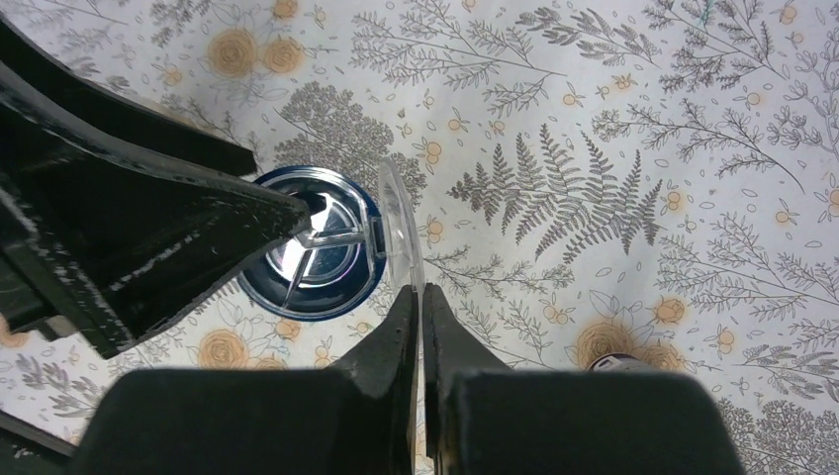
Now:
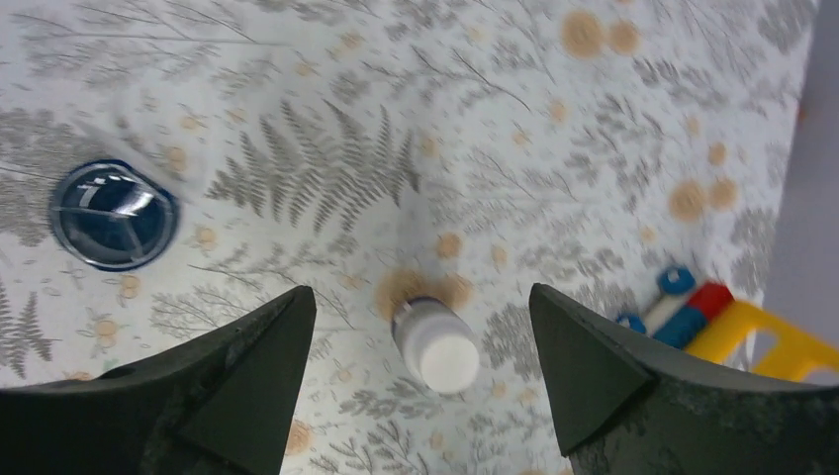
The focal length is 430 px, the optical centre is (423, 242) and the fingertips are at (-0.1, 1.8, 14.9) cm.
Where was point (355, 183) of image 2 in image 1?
[589, 218]
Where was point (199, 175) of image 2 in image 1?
[447, 172]
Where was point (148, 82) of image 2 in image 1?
[432, 84]
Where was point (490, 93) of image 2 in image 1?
[758, 162]
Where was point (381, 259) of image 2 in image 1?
[593, 302]
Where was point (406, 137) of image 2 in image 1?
[653, 185]
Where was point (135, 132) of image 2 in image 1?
[408, 122]
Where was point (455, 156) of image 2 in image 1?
[702, 218]
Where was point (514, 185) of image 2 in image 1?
[764, 266]
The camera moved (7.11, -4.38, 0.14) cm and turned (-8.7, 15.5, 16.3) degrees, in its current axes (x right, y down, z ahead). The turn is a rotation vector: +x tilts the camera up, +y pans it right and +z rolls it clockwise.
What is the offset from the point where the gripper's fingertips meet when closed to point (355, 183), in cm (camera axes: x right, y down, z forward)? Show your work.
In image 1: (589, 218)
Lens distortion: small
Without the rotation = (589, 218) rotated by (8.7, -15.5, -16.3) degrees = (447, 127)
Disparity in x = 447 − 355 = 92 px
Pixels from centre = 447 − 423 = 24 px
Depth = (focal length × move right − pixels from centre × move ahead) ÷ disparity = (430 × 7.11 − 24 × 0.14) ÷ 92 = (3057.3 − 3.36) ÷ 92 = 3053.94 ÷ 92 = 33.2 cm
Right of the camera = (x − centre x) × depth ÷ focal length = (355 − 423) × 33.2 ÷ 430 = -5.3 cm
Down from the camera = (y − centre y) × depth ÷ focal length = (183 − 242) × 33.2 ÷ 430 = -4.6 cm
Offset = (right, down, depth) − fingertips = (-5.3, -4.6, 33.2) − (-0.1, 1.8, 14.9) = (-5.2, -6.4, 18.3) cm
Is that point where the fingertips would close? no
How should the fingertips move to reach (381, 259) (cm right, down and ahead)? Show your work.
In image 1: (593, 302)
Lens distortion: small
Without the rotation = (593, 302) rotated by (8.7, -15.5, -16.3) degrees = (470, 204)
Disparity in x = 470 − 381 = 89 px
Pixels from centre = 470 − 423 = 47 px
Depth = (focal length × move right − pixels from centre × move ahead) ÷ disparity = (430 × 7.11 − 47 × 0.14) ÷ 89 = (3057.3 − 6.58) ÷ 89 = 3050.72 ÷ 89 = 34.3 cm
Right of the camera = (x − centre x) × depth ÷ focal length = (381 − 423) × 34.3 ÷ 430 = -3.4 cm
Down from the camera = (y − centre y) × depth ÷ focal length = (259 − 242) × 34.3 ÷ 430 = 1.4 cm
Offset = (right, down, depth) − fingertips = (-3.4, 1.4, 34.3) − (-0.1, 1.8, 14.9) = (-3.3, -0.4, 19.4) cm
Is that point where the fingertips would close? no
